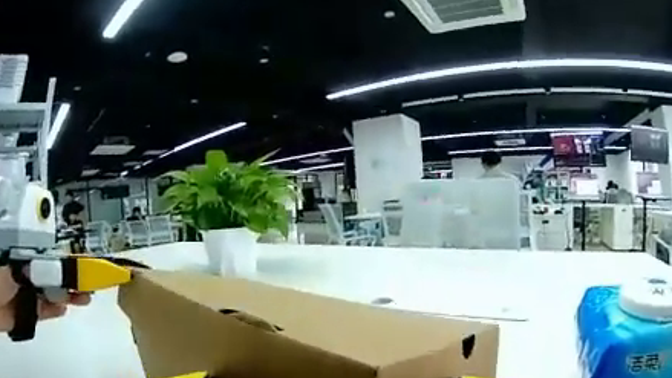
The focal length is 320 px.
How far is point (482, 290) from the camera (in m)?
0.55
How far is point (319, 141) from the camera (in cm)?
529.7
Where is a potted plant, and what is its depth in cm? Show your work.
Location: (233, 202)
Endpoints: (199, 231), (282, 174)
Size in pixels = √((282 - 199)² + (231 - 174)²) = 101 px
True size ≈ 26.6 cm
Depth = focal length × true size / size in pixels = 320 × 26.6 / 101 = 84.3 cm
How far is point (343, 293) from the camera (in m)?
0.62
